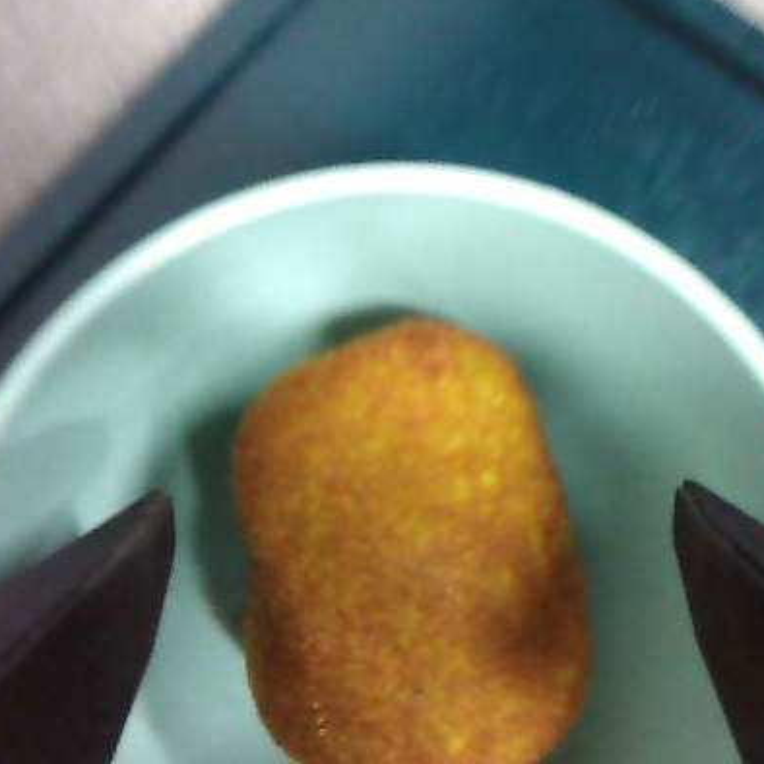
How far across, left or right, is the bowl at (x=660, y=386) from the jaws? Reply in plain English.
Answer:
Laterally, the bowl at (x=660, y=386) lies away from the gripper tips by 38 millimetres right.
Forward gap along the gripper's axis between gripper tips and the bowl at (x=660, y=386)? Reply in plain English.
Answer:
The along-axis distance from the fingertips to the bowl at (x=660, y=386) works out to 28 millimetres.
